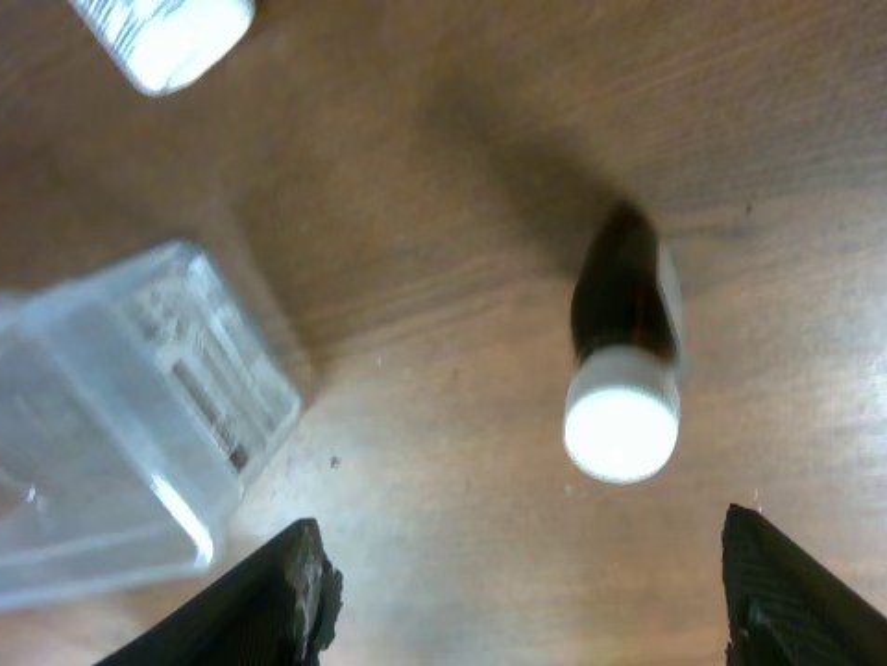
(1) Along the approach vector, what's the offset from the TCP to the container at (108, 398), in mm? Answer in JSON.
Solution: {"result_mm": 116}
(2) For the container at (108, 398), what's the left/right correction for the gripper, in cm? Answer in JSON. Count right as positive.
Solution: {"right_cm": -14.5}
